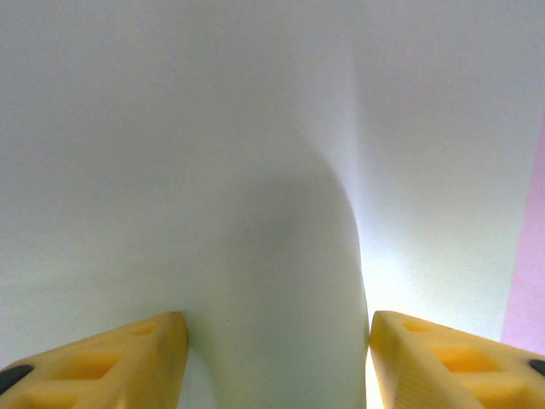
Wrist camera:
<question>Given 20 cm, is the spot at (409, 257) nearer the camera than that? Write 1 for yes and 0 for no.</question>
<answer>1</answer>
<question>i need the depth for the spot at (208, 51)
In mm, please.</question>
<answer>~83 mm.</answer>
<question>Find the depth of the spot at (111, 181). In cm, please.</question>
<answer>~8.8 cm.</answer>
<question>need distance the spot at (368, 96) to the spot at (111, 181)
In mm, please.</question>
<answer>~72 mm.</answer>
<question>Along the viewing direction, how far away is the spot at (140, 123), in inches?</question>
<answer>~3.4 in.</answer>
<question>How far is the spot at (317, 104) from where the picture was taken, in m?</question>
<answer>~0.089 m.</answer>
